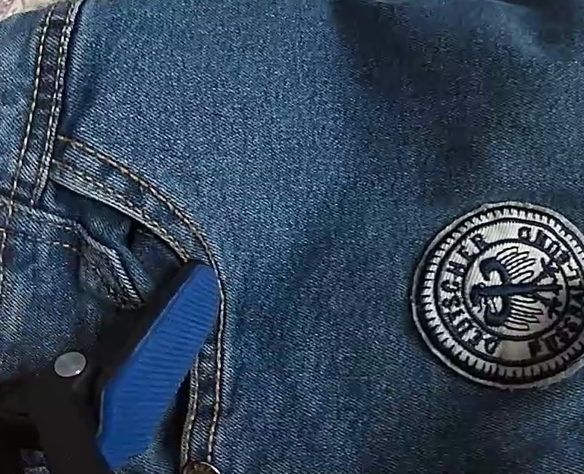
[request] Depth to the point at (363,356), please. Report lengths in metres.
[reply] 0.106 m.
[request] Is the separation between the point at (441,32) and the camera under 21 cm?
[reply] Yes.
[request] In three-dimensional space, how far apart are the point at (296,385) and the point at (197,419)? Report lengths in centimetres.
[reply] 2.5 cm.
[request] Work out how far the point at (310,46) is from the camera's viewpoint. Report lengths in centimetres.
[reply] 12.3 cm.
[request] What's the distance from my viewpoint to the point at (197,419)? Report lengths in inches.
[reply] 4.1 in.
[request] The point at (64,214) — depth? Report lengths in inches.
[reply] 4.2 in.
